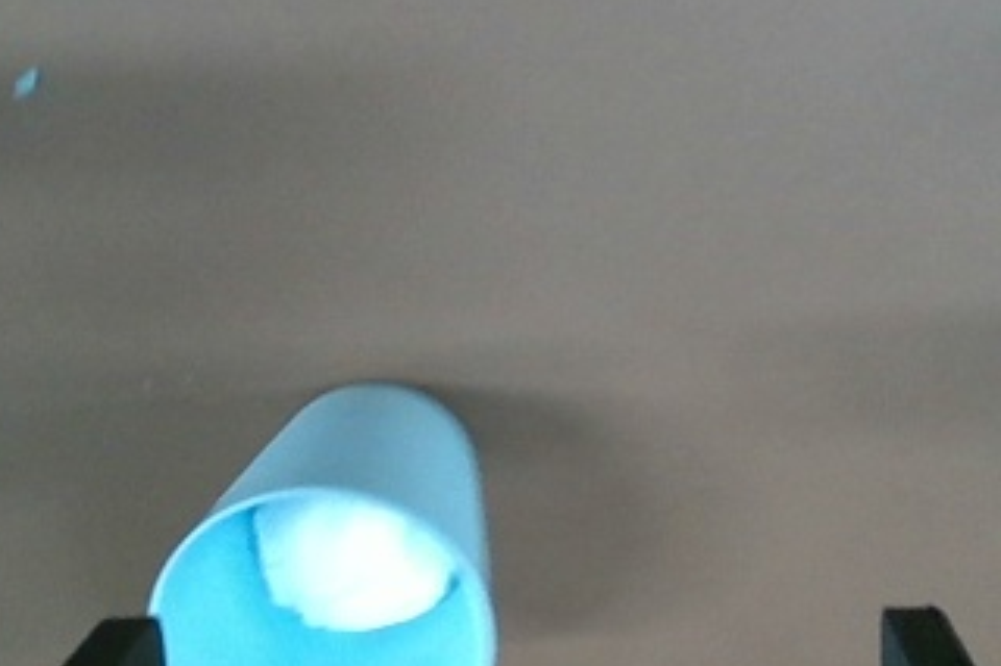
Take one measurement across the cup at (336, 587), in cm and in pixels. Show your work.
True size ≈ 7.3 cm
Edges: (150, 606), (490, 572)
Size in pixels = √((490 - 150)² + (606 - 572)²) = 342 px
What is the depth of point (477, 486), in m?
0.336
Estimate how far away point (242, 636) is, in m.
0.288
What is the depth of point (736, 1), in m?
0.314
